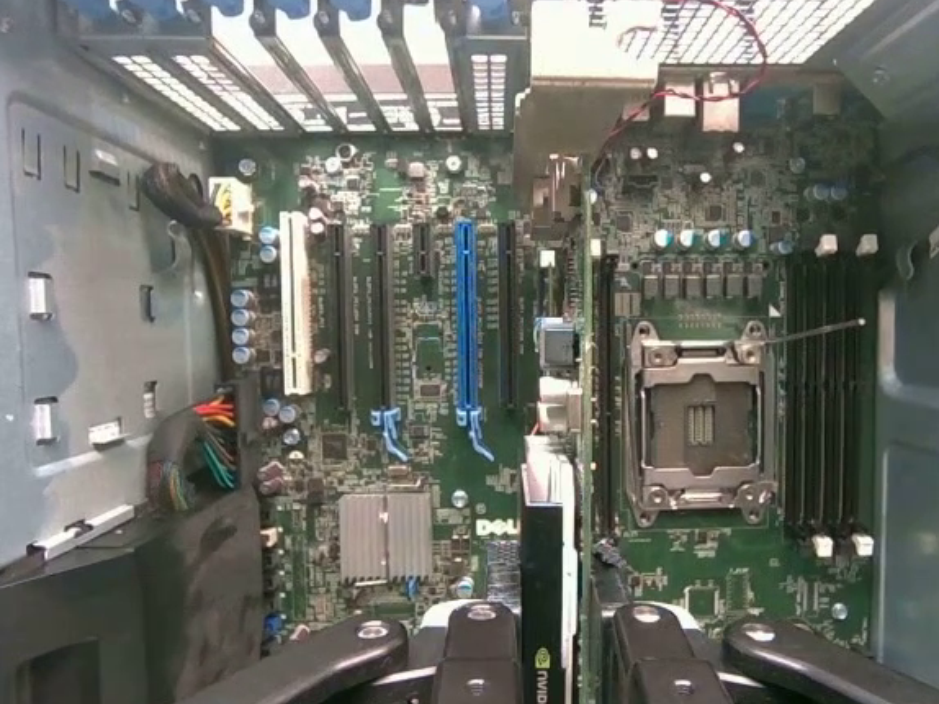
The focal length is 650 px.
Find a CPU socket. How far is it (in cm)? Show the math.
Position in the image: (696, 413)
Edge pixels: (697, 342), (700, 510)
Size in pixels = √((700 - 697)² + (510 - 342)²) = 168 px
True size ≈ 8.4 cm
Depth = focal length × true size / size in pixels = 650 × 8.4 / 168 = 32.5 cm
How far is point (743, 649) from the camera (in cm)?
9.3
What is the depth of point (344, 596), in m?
0.322
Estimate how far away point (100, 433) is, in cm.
22.4
